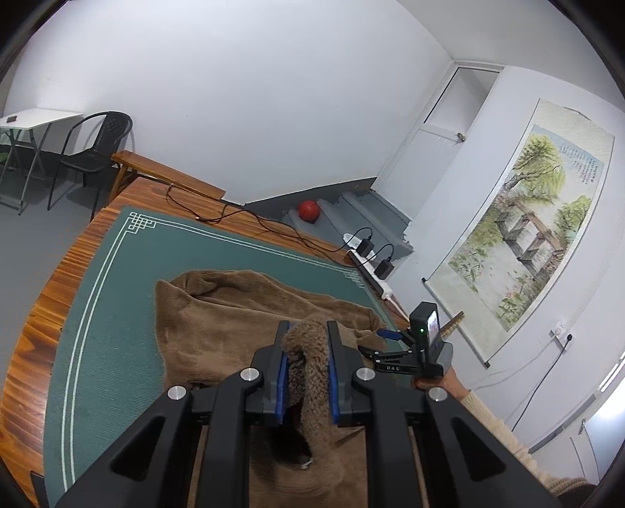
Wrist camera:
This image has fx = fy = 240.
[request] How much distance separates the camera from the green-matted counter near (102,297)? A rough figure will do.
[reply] Roughly 27 centimetres.
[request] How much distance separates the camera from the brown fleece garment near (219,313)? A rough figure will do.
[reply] Roughly 36 centimetres.
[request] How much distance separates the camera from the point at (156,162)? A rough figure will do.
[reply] Roughly 148 centimetres.
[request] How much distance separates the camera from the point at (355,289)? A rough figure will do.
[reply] Roughly 75 centimetres.
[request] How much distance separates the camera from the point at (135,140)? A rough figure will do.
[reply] Roughly 136 centimetres.
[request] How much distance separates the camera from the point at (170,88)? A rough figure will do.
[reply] Roughly 124 centimetres.
